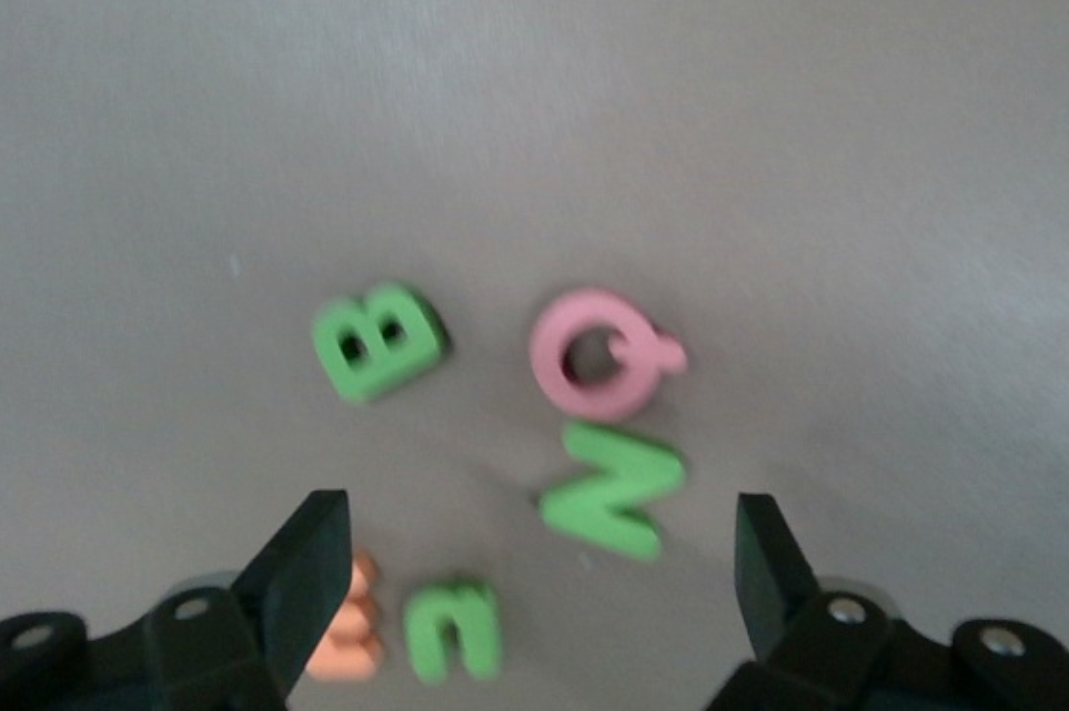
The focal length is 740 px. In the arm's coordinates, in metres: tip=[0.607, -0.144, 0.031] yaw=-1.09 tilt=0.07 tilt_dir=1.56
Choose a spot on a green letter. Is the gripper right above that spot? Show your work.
Green letter: pixel (592, 510)
Spot straight below the gripper: (557, 489)
Error right in the image ~ 0.009 m
Error up in the image ~ -0.006 m
Image right, in the arm's axes = (cos(yaw), sin(yaw)) = (cos(-1.09), sin(-1.09)) = (0.462, -0.887)
Image up, in the arm's axes = (-sin(yaw), cos(yaw)) = (0.887, 0.462)
Move = error right * image right + error up * image up = 0.009 * (0.462, -0.887) + (-0.006) * (0.887, 0.462) = (-0.001, -0.011) m
New position = tip + move = (0.607, -0.144) + (-0.001, -0.011) = (0.606, -0.155) m
Distance to move = sqrt((-0.001)**2 + (-0.011)**2) = 0.011 m
Lined up (within 0.02 m)? 0.011 < 0.02, so yes
